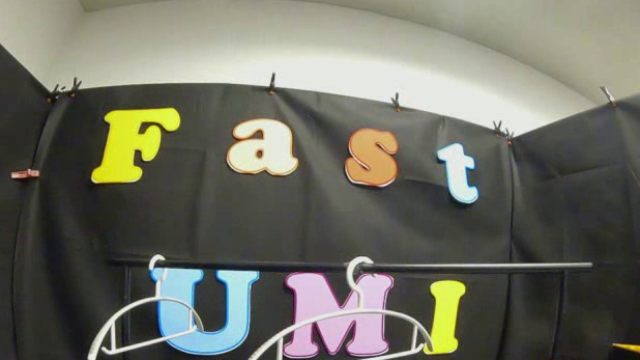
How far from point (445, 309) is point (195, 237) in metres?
0.91

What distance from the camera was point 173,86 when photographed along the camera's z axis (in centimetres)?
113.5

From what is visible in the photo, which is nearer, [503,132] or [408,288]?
[408,288]

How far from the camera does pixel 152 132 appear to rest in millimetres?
1034

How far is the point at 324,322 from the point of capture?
0.92 m

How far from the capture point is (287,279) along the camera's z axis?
957 millimetres

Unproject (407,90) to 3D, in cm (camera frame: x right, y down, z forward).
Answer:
(46.0, -54.9, 165.7)

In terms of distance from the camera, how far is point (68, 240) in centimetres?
82.7

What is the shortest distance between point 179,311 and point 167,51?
1.48 m

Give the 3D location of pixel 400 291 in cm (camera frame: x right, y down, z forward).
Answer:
(27.9, 40.8, 103.2)

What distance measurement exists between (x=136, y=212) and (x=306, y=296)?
619 millimetres

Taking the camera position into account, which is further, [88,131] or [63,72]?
[63,72]

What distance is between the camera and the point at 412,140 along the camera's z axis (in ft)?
4.15

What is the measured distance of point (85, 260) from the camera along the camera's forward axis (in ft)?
2.71

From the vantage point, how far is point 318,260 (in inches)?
39.46

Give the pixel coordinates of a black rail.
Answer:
[460, 268]

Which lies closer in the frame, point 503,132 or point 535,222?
point 535,222

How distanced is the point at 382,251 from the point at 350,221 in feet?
0.51
